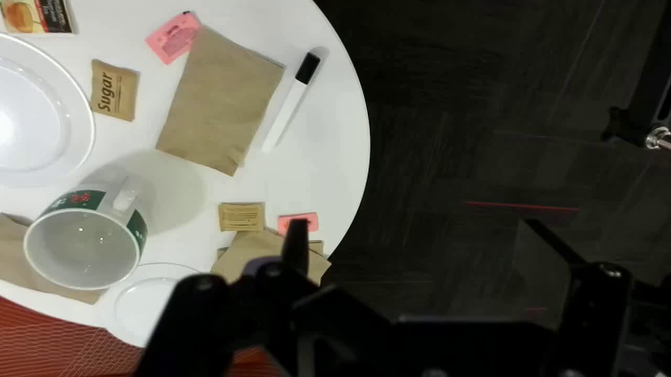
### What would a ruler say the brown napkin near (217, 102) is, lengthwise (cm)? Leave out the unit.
16.4

